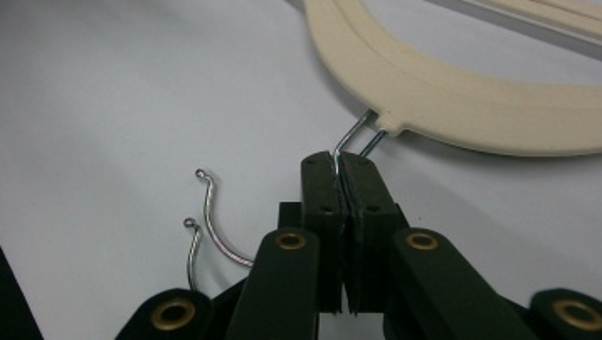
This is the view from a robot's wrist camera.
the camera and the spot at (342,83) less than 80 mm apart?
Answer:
nope
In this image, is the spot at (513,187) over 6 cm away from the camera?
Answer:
yep
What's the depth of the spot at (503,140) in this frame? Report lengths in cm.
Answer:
10.4
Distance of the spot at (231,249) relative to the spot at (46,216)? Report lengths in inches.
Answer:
3.1
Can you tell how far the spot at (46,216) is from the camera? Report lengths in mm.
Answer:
142
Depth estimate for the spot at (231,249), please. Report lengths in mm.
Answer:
121
